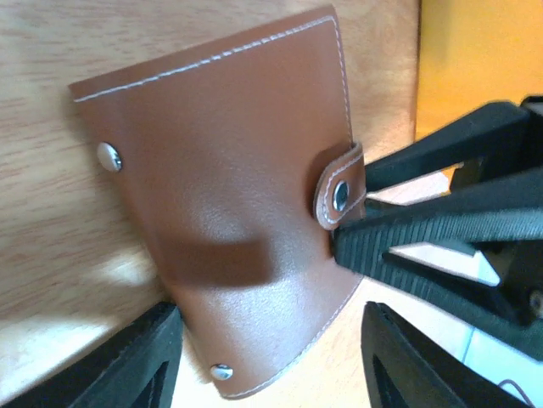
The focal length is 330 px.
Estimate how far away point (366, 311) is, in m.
0.092
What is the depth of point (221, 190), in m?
0.081
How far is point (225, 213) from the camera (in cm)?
8.4
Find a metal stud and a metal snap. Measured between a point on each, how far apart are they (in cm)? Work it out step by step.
Metal stud: pixel (108, 156), depth ≈ 6.9 cm
Metal snap: pixel (340, 199), depth ≈ 10.7 cm
Offset in the image plane ≈ 5.7 cm
Depth offset = 10.7 - 6.9 = 3.8 cm
Straight-line distance = √(offset in the image plane² + depth offset²) = √(5.7² + 3.8²) = 6.9 cm
